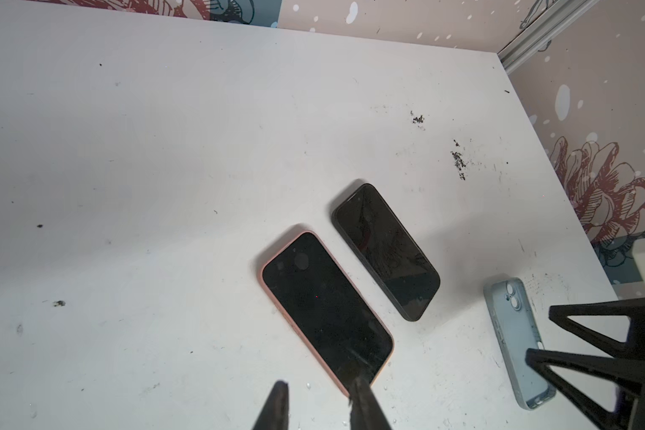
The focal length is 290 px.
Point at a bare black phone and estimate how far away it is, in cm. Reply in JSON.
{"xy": [387, 251], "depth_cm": 32.9}
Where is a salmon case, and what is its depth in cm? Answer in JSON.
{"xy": [326, 310], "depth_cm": 27.5}
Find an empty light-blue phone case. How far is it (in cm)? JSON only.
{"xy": [517, 346], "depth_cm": 38.2}
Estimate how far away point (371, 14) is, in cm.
43.0
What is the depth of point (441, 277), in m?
0.366
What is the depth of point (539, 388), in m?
0.379
